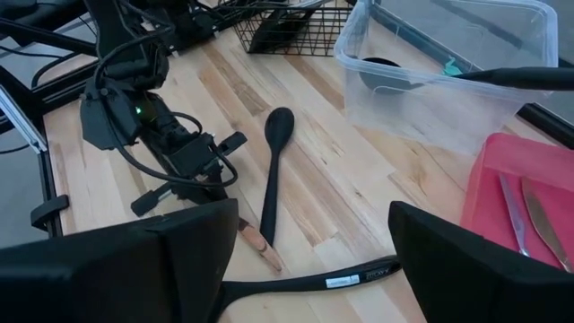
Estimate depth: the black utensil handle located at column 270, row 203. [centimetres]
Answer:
44.1 centimetres.
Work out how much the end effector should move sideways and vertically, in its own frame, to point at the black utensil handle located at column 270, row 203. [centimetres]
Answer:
3.6 centimetres to the left, 15.5 centimetres down.
